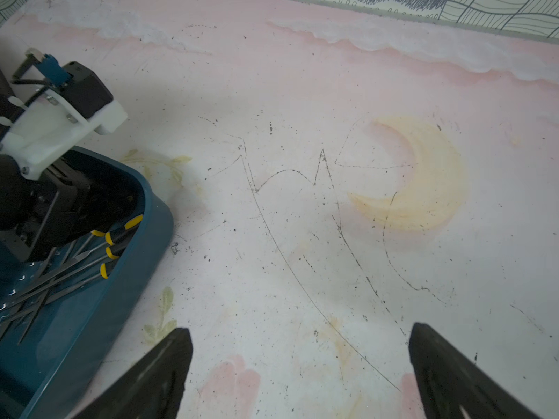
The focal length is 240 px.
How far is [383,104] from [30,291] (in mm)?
477

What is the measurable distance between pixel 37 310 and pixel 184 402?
190mm

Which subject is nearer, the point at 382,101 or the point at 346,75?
the point at 382,101

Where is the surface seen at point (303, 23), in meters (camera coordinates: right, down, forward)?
(0.041, -0.296, 0.392)

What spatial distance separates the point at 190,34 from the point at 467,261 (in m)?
0.52

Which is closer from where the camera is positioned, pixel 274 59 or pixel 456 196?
pixel 456 196

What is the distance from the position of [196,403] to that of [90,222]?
0.19 meters

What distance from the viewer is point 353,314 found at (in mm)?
234

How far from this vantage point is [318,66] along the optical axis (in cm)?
35.5

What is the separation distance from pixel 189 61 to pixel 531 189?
505 millimetres

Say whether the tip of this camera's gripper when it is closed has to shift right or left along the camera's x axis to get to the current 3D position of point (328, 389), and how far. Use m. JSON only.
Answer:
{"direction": "right", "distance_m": 0.038}

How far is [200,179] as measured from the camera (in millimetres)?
312

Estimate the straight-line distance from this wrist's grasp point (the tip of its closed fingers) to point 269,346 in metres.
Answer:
0.16

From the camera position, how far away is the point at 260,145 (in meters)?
0.32

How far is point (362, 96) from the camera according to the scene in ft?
1.07

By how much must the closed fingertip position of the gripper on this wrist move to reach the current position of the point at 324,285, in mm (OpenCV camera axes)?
(40, 26, 152)

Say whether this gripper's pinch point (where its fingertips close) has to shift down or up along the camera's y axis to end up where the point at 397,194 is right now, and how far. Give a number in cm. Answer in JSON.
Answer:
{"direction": "up", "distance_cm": 6.6}

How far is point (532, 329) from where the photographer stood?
0.680ft

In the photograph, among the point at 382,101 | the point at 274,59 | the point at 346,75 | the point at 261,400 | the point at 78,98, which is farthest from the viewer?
the point at 274,59

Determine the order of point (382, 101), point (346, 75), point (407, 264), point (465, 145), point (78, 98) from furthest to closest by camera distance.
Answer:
point (346, 75) > point (382, 101) > point (465, 145) > point (407, 264) > point (78, 98)

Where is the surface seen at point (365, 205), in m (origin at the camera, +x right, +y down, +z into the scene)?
(0.102, -0.004, 0.271)

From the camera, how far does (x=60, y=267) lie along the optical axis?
29.1 centimetres

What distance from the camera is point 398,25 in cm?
36.4

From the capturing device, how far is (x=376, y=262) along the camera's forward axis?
0.812ft

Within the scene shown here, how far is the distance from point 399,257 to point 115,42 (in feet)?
1.83

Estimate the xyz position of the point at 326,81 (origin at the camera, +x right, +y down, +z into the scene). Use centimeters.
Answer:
(7.1, -17.9, 34.3)

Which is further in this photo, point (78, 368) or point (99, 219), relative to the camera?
point (99, 219)
